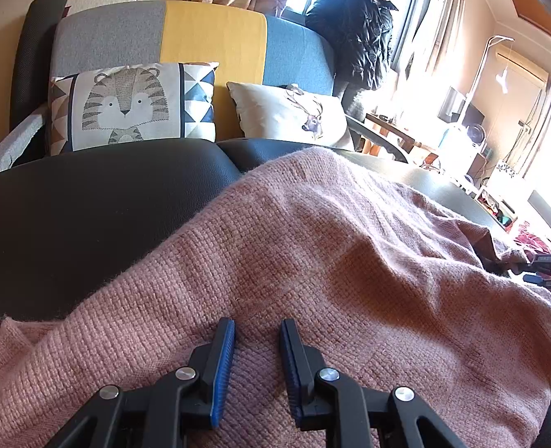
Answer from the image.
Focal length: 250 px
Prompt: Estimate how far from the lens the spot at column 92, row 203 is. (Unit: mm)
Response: about 184 mm

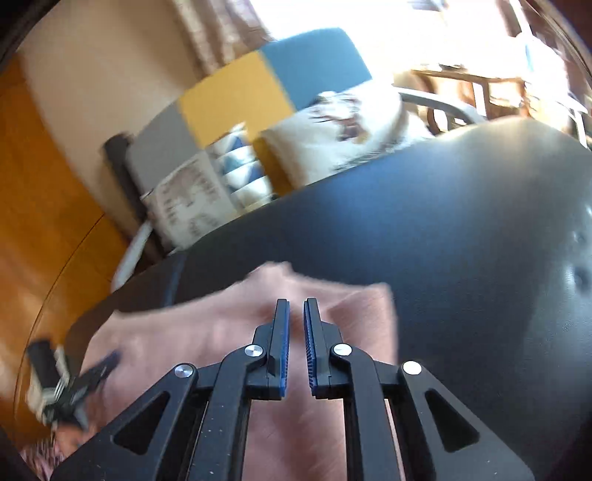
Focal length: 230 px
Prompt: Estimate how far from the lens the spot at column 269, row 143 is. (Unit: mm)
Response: about 714 mm

